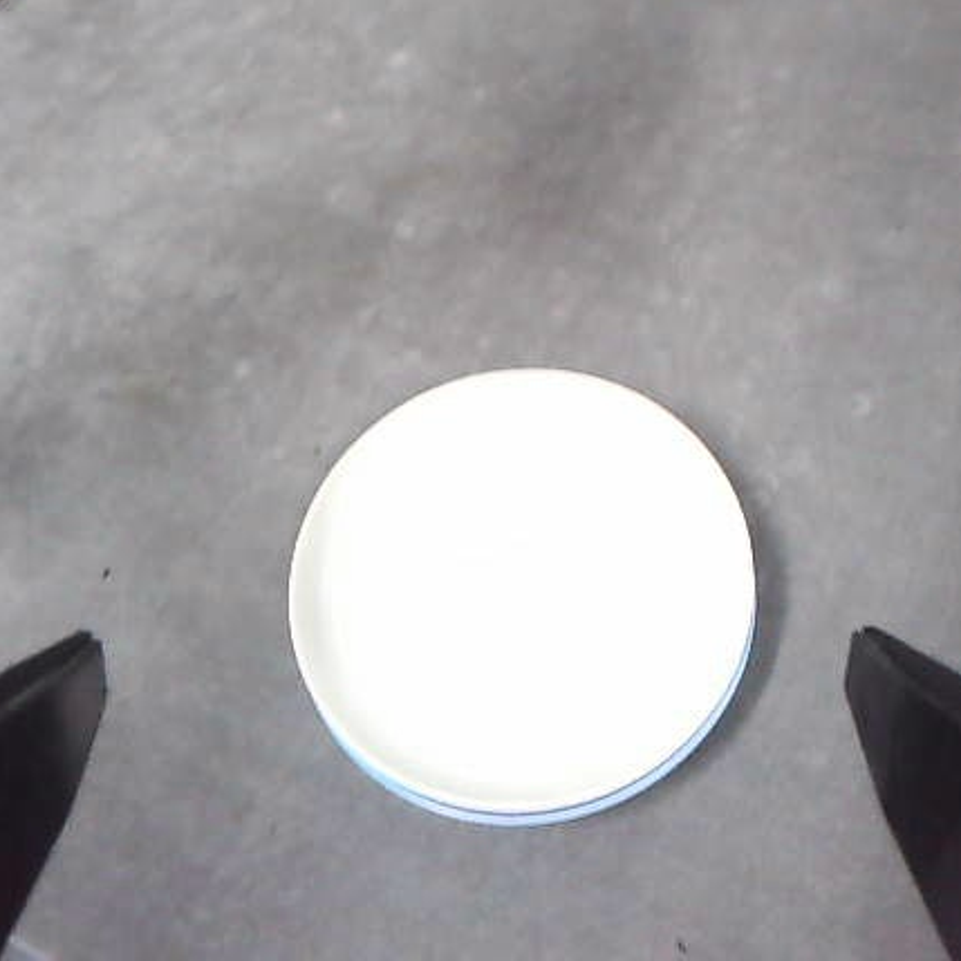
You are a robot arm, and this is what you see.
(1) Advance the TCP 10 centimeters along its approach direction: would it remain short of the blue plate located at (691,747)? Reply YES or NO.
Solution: YES
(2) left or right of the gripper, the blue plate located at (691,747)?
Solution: right
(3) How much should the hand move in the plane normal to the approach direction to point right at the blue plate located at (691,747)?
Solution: right 8.4 centimeters; down 19.2 centimeters
